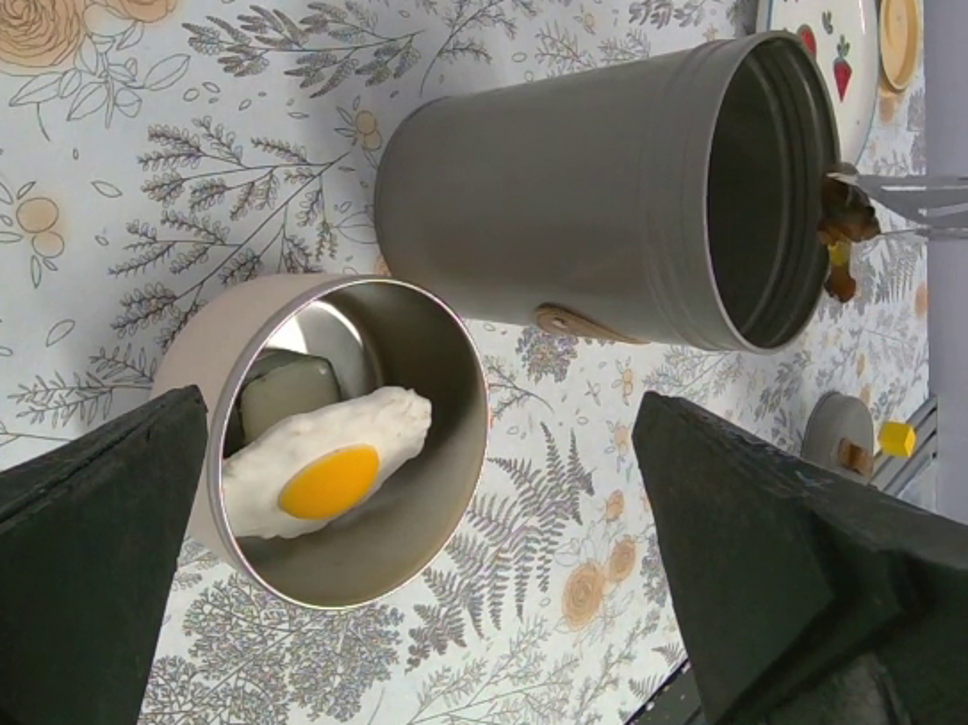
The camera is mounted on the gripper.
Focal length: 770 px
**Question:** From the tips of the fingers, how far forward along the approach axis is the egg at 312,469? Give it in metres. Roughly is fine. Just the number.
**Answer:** 0.05

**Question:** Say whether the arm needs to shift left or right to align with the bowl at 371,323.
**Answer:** left

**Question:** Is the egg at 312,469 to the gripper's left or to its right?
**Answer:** left

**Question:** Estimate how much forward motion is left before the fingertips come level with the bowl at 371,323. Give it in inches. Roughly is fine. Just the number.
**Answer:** 5

